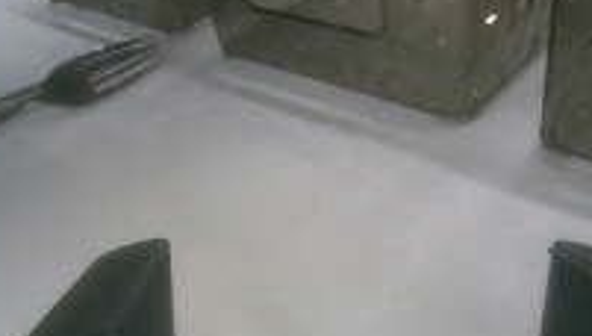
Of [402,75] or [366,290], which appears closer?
[366,290]

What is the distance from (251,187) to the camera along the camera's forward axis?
252 mm

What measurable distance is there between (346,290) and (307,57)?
0.133 m

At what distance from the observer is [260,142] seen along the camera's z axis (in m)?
0.276

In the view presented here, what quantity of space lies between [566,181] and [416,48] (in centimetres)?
7.5

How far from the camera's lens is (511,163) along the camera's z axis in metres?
0.236

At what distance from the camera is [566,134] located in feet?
0.740

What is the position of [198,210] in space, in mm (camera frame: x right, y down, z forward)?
(-37, 17, 246)

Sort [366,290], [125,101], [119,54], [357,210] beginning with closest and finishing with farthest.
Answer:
[366,290] → [357,210] → [125,101] → [119,54]

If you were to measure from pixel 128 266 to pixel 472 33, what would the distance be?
7.28 inches

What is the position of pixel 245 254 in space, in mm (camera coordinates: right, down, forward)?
(-17, 30, 222)

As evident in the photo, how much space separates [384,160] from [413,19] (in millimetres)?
53

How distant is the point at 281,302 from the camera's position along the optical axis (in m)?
0.201

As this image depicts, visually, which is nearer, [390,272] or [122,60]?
[390,272]

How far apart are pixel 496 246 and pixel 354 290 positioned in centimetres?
4.8

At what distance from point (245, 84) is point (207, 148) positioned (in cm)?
5.2

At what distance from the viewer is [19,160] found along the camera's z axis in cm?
29.9

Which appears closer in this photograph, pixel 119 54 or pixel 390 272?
pixel 390 272

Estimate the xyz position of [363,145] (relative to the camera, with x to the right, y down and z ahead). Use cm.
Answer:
(2.7, -0.8, 26.1)

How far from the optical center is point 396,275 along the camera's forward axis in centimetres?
20.2

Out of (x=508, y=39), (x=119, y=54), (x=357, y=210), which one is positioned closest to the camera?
(x=357, y=210)

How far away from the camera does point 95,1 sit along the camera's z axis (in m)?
0.412

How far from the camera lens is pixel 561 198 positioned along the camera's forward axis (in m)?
0.217
